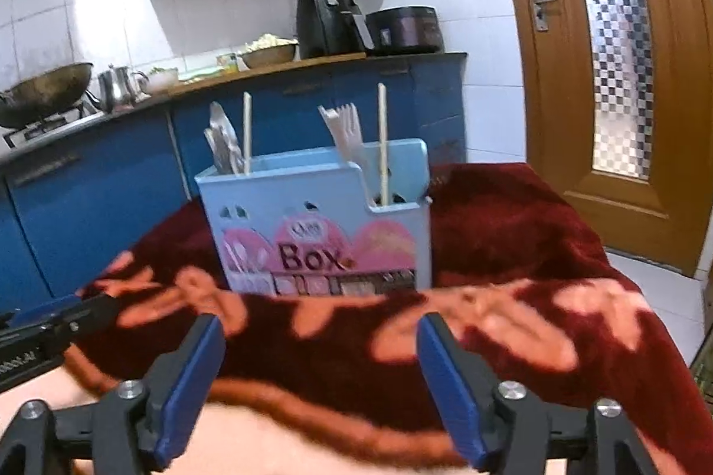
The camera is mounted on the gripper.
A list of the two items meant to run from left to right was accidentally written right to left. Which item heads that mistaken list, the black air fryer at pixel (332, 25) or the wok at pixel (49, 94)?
the black air fryer
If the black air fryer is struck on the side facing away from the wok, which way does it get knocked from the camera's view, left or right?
left
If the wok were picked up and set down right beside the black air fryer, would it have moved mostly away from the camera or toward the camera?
away from the camera
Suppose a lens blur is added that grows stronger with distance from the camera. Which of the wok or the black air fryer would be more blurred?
the black air fryer
